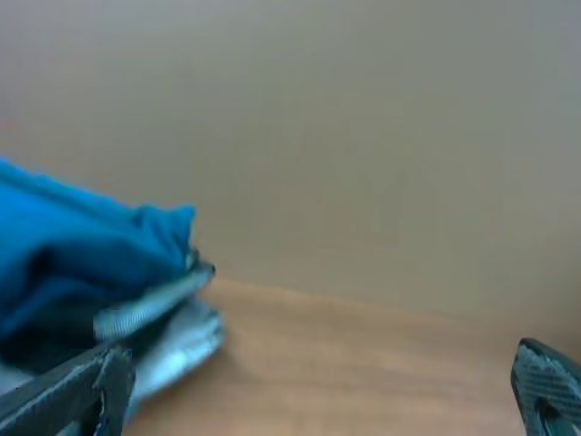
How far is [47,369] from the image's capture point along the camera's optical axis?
278 millimetres

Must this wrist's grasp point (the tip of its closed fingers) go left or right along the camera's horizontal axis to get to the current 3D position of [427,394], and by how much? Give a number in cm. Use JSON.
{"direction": "right", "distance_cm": 16.5}

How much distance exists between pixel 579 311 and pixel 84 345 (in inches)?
32.79

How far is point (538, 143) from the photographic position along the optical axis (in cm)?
59.7

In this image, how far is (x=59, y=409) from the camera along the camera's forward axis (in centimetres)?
7.4

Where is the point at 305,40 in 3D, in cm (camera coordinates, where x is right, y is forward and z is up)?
(2.1, 53.0, 24.0)

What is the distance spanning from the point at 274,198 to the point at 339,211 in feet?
0.344

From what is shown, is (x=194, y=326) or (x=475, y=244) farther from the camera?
(x=475, y=244)

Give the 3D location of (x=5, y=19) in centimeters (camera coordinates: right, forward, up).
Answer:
(-34.4, 50.7, 24.0)

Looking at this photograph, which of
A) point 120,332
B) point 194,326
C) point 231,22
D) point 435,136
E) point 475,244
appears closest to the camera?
point 120,332

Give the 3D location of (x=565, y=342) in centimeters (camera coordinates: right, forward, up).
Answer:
(53.4, 71.0, -24.1)

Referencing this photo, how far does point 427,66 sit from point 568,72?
0.226 meters

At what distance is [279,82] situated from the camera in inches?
21.59

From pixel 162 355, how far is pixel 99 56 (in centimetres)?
39.0

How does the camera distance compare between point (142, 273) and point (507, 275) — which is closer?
point (142, 273)

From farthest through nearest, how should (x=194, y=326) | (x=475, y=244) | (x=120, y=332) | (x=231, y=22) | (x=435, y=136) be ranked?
(x=475, y=244) > (x=435, y=136) > (x=231, y=22) > (x=194, y=326) > (x=120, y=332)

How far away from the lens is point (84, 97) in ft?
1.782

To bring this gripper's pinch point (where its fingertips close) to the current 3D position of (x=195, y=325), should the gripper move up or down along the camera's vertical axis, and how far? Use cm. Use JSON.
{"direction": "down", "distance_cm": 7.4}

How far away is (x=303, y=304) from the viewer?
630mm

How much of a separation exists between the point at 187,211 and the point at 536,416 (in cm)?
35.2

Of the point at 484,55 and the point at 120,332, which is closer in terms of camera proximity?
the point at 120,332

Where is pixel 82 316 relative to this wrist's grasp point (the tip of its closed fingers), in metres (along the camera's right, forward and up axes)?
(-0.152, 0.192, -0.035)

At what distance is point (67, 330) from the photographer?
277 mm

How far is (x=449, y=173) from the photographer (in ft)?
1.993

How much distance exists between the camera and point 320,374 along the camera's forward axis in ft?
1.542

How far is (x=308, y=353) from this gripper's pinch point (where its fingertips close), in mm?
436

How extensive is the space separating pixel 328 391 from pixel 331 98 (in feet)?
1.269
